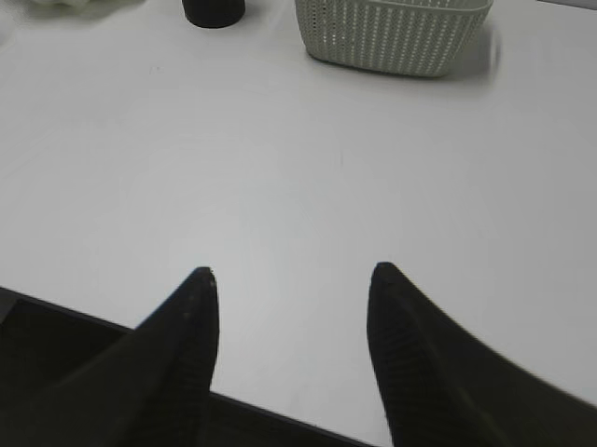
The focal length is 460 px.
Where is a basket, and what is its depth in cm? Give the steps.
Pixel: (392, 35)
Opposite edges: (302, 38), (473, 38)
Apparent size = 473 - 302 = 171 px
Actual size ≈ 17.9 cm
Depth = focal length × actual size / apparent size = 460 × 17.9 / 171 = 48.2 cm
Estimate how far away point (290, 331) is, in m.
0.345
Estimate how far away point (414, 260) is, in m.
0.380
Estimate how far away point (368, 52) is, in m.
0.493
